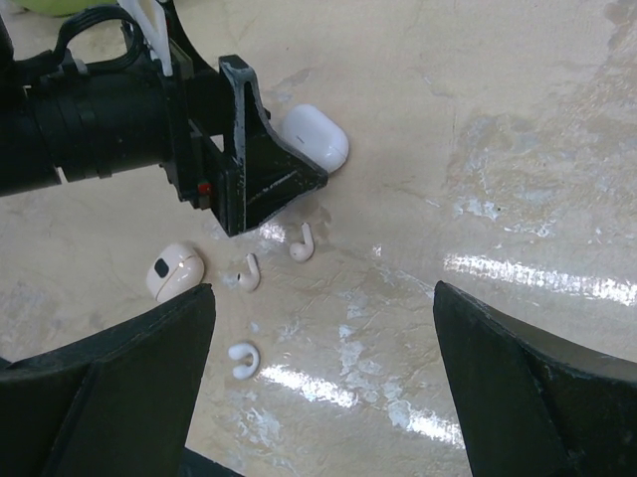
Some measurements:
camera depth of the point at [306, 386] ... 287 mm.
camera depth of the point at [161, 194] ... 385 mm.
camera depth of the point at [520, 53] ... 277 mm.
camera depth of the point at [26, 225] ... 460 mm.
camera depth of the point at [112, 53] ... 466 mm.
